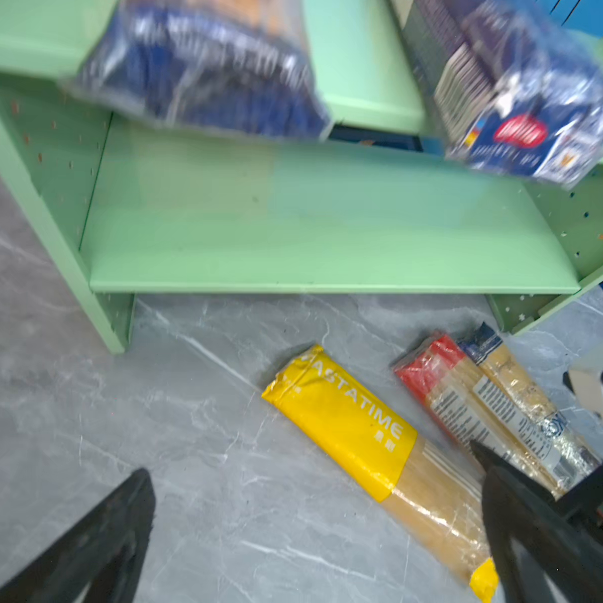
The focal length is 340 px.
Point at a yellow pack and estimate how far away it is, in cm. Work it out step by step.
Pixel: (316, 394)
Edge pixels: (286, 366), (402, 471)
Size in pixels = √((402 - 286)² + (471 - 366)²) = 156 px
Physical size ≈ 14.8 cm
Depth = focal length · physical size / size in pixels = 340 · 14.8 / 156 = 32.3 cm
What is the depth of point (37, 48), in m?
0.126
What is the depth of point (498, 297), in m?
0.508
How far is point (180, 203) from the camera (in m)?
0.298
